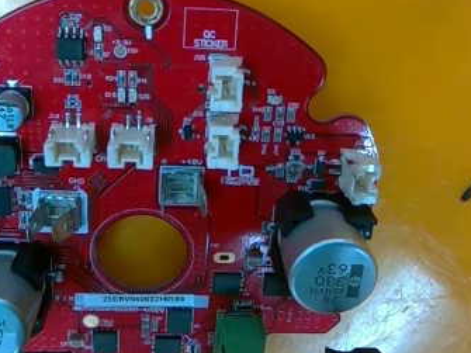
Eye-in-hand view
The true width of the silver cylinder near (325, 262) is 1.6 cm.
The camera depth at the silver cylinder near (325, 262) is 9.5 cm.
Measured from the camera, the circuit board is 10.2 cm away.
